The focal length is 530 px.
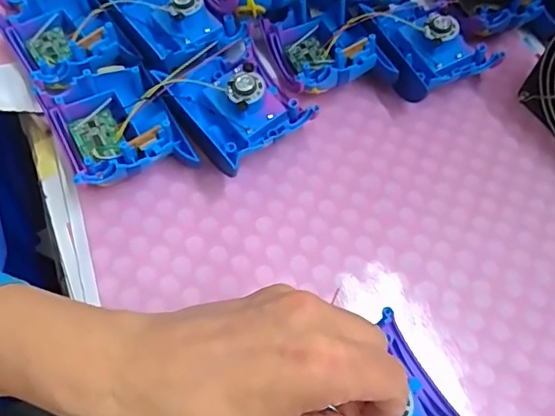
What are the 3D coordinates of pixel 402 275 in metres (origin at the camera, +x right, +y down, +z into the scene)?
(0.083, 0.044, 0.348)

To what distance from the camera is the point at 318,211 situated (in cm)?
36.6

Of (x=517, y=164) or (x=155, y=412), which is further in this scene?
(x=517, y=164)

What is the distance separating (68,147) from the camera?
0.366m

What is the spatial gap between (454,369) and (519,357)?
0.138 ft

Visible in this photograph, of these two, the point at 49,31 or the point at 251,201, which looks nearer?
the point at 251,201

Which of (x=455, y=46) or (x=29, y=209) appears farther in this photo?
(x=29, y=209)

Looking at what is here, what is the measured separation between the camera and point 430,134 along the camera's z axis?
407mm

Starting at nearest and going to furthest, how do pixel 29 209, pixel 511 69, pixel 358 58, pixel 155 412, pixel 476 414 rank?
pixel 155 412 < pixel 476 414 < pixel 358 58 < pixel 511 69 < pixel 29 209

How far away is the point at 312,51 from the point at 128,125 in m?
0.158

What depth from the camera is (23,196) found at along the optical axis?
0.645 meters

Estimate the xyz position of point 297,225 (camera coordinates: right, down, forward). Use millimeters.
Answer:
(14, 12, 360)

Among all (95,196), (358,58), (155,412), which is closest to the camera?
(155,412)

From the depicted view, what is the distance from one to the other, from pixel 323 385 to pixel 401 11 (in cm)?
34.1

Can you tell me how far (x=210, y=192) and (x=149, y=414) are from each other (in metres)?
0.190

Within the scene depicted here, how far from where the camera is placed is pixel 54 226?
1.160 feet

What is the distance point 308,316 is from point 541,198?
255 mm

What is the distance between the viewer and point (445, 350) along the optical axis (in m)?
0.322

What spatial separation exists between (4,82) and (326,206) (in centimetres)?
26.3

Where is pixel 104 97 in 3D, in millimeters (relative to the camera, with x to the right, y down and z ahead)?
(-120, -77, 369)

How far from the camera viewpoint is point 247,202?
1.199 feet

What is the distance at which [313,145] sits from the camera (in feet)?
1.294

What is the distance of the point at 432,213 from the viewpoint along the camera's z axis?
14.69 inches
